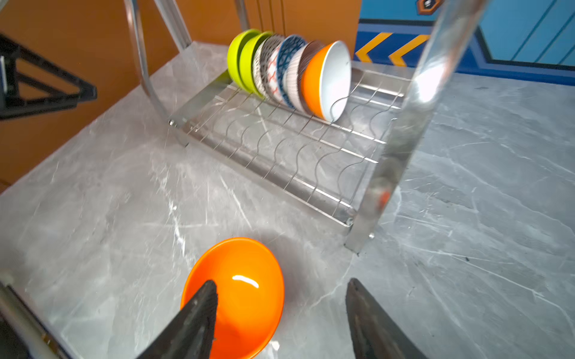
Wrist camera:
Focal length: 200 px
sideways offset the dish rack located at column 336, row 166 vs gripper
Right 3.7 in
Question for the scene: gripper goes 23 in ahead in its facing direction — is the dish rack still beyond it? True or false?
False
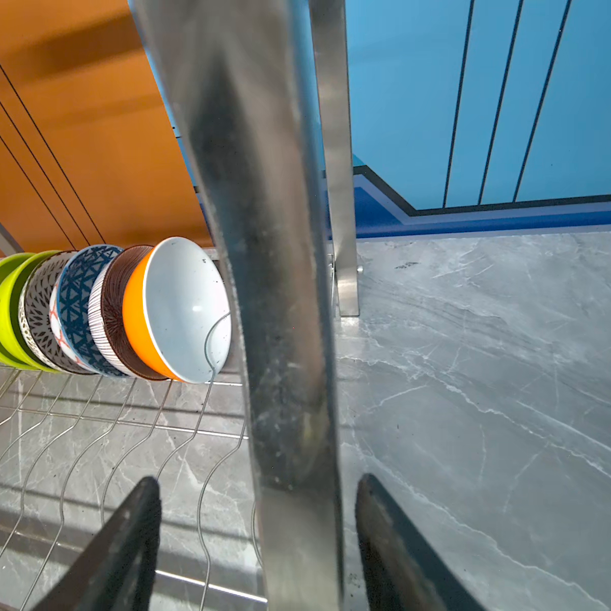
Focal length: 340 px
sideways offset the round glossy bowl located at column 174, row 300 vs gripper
Left 2.9 in
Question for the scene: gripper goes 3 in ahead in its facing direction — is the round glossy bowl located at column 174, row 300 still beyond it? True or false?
True
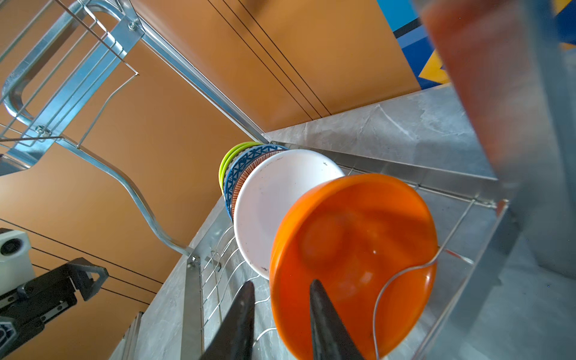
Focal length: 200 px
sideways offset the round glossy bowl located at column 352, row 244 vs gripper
Right 2.2 in
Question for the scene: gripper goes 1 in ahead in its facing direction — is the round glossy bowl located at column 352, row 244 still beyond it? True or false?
True
